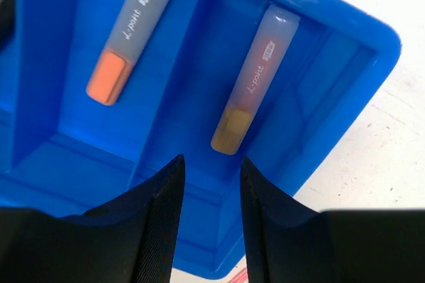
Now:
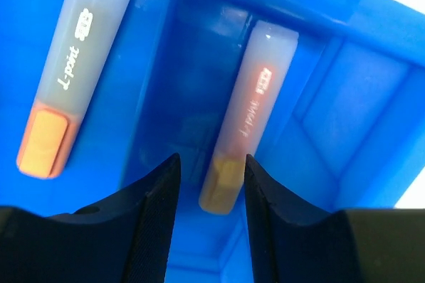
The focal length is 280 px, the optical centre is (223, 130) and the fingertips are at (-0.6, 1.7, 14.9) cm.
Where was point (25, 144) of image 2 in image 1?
[93, 76]
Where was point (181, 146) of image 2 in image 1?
[205, 96]
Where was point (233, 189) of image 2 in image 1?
[239, 134]
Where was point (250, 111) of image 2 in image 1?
[257, 73]
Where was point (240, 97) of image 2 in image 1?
[251, 62]
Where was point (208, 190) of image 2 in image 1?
[219, 132]
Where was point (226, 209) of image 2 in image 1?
[231, 150]
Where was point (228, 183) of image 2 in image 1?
[234, 129]
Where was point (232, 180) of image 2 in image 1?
[238, 127]
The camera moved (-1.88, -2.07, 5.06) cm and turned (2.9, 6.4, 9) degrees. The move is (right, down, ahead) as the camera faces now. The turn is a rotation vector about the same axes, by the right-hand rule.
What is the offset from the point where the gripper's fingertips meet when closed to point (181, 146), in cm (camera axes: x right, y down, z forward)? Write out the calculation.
In image 1: (205, 96)
Lens distortion: small
With the camera's turn undone = (205, 96) rotated by (-2.9, -6.4, -9) degrees = (169, 116)
Shift in y = 116 - 146 = -30 px
Pixels from centre = 116 - 130 = -14 px
Depth = (focal length * move down - pixels from centre * move ahead) / shift = (280 * (-2.07) - (-14) * 5.06) / (-30) = (-579.6 - (-70.84)) / (-30) = -508.76 / (-30) = 17.0 cm
Right of the camera = (x - centre x) * depth / focal length = (181 - 223) * 17.0 / 280 = -2.5 cm
Down from the camera = (y - centre y) * depth / focal length = (146 - 130) * 17.0 / 280 = 1.0 cm
From the fingertips = (right, down, depth) - fingertips = (-2.5, 1.0, 17.0) - (-0.6, 1.7, 14.9) = (-1.9, -0.7, 2.1) cm
Between the fingers? no
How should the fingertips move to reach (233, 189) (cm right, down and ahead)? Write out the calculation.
In image 1: (239, 134)
Lens distortion: small
With the camera's turn undone = (239, 134) rotated by (-2.9, -6.4, -9) degrees = (209, 148)
Shift in y = 148 - 189 = -41 px
Pixels from centre = 148 - 130 = 18 px
Depth = (focal length * move down - pixels from centre * move ahead) / shift = (280 * (-2.07) - 18 * 5.06) / (-41) = (-579.6 - 91.08) / (-41) = -670.68 / (-41) = 16.4 cm
Right of the camera = (x - centre x) * depth / focal length = (233 - 223) * 16.4 / 280 = 0.6 cm
Down from the camera = (y - centre y) * depth / focal length = (189 - 130) * 16.4 / 280 = 3.5 cm
From the fingertips = (right, down, depth) - fingertips = (0.6, 3.5, 16.4) - (-0.6, 1.7, 14.9) = (1.2, 1.8, 1.5) cm
Between the fingers? no
